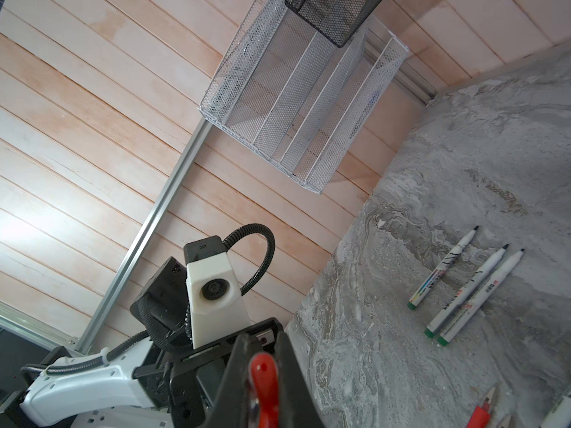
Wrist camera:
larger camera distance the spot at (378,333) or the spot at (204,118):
The spot at (204,118).
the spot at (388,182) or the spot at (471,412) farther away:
The spot at (388,182).
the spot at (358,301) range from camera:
0.460m.
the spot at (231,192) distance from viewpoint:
0.617m.
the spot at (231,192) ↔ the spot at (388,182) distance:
0.379m.
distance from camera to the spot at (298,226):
0.663m.
